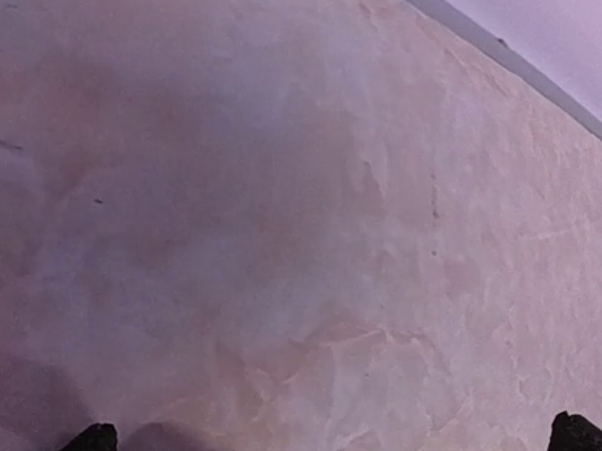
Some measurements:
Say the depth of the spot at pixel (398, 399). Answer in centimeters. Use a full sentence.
The estimated depth of the spot at pixel (398, 399) from the camera is 16.1 centimeters.
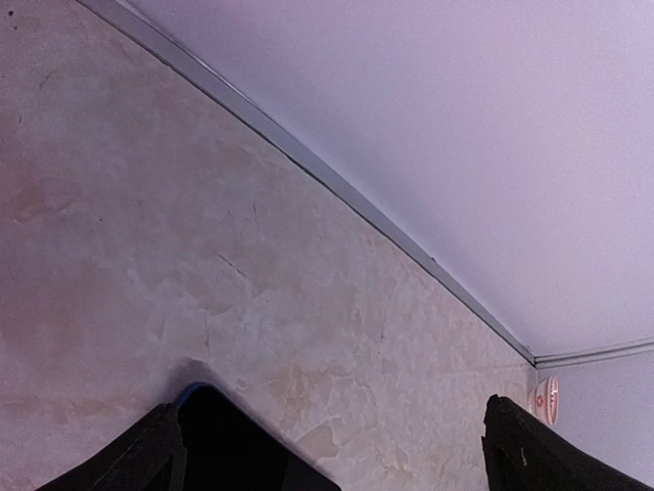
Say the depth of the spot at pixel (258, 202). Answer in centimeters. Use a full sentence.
The estimated depth of the spot at pixel (258, 202) from the camera is 23.6 centimeters.
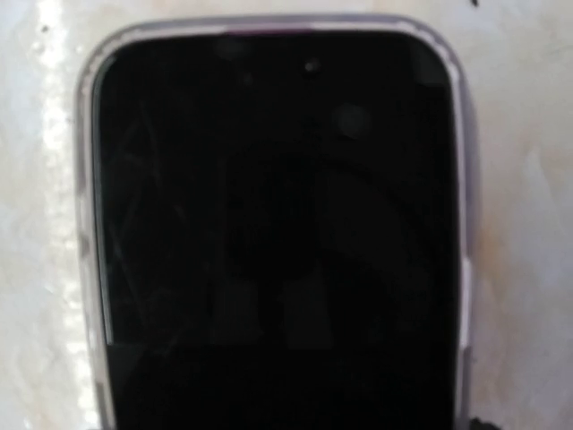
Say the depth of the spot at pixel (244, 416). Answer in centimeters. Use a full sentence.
The estimated depth of the spot at pixel (244, 416) from the camera is 8.3 centimeters.
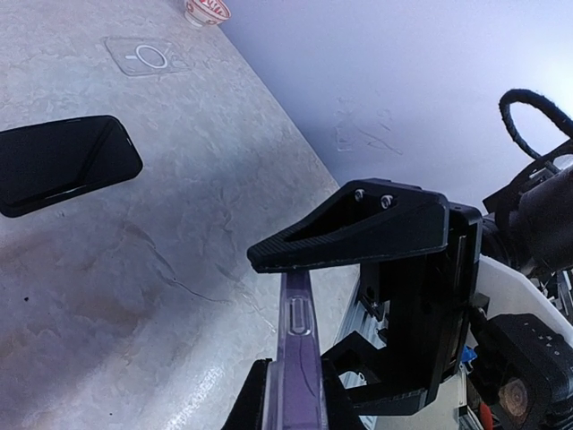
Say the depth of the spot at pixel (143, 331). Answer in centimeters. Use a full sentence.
The estimated depth of the spot at pixel (143, 331) from the camera is 22.0 centimeters.
